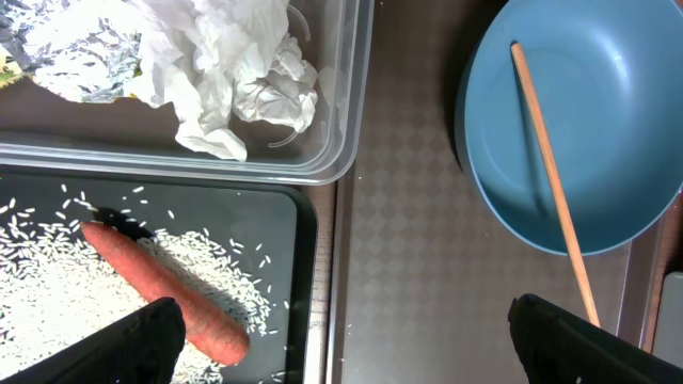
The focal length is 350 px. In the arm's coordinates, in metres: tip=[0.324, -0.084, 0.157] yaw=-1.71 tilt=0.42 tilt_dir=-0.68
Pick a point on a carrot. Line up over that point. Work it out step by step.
Carrot: pixel (160, 283)
Going straight down, the gripper lands at: (292, 217)
Offset right in the picture ~ -0.086 m
Offset up in the picture ~ -0.038 m
Picture right, in the arm's axes = (cos(yaw), sin(yaw)) = (cos(-1.71), sin(-1.71)) = (-0.139, -0.990)
Picture up, in the arm's axes = (-sin(yaw), cos(yaw)) = (0.990, -0.139)
Move = offset right * picture right + offset up * picture up = -0.086 * (-0.139, -0.990) + (-0.038) * (0.990, -0.139) = (-0.026, 0.090) m
Target = tip + move = (0.324, -0.084) + (-0.026, 0.090) = (0.298, 0.006) m
Length of the move = sqrt((-0.026)**2 + 0.090**2) = 0.094 m
Lined up before the move (within 0.02 m)? 0.094 >= 0.02, so no
